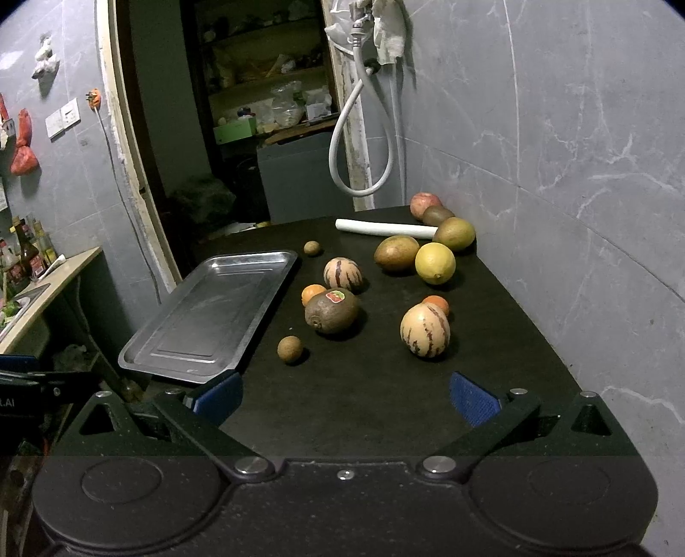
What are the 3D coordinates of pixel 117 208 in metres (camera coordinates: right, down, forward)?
(-0.788, -0.296, 0.860)

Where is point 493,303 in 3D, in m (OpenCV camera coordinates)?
(0.189, 0.011, 0.383)

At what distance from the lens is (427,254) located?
16.16 inches

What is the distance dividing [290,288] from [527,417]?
0.43 metres

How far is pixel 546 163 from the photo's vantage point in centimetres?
26.2

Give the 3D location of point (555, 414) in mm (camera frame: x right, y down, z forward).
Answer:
(59, 34, 72)

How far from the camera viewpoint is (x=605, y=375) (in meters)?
0.22

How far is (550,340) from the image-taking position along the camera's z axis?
0.31 m

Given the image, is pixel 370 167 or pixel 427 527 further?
pixel 370 167

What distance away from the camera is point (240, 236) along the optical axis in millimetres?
693

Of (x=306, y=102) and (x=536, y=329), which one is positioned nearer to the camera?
(x=536, y=329)

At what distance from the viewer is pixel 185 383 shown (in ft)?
1.10

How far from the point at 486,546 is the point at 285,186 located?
1371mm

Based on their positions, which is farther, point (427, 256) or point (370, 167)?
point (370, 167)

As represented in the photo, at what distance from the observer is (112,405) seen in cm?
6.7

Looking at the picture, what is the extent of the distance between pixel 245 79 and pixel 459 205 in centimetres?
194.9

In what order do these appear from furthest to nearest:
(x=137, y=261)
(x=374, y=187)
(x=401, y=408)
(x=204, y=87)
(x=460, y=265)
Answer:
(x=204, y=87)
(x=137, y=261)
(x=374, y=187)
(x=460, y=265)
(x=401, y=408)

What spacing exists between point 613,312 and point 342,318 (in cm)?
27.8

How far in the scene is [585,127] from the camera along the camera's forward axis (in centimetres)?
18.7

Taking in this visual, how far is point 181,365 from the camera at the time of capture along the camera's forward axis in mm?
362

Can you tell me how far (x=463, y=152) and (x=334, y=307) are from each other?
13.13 inches

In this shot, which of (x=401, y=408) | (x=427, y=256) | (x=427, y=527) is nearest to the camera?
(x=427, y=527)

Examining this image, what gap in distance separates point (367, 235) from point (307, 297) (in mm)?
241
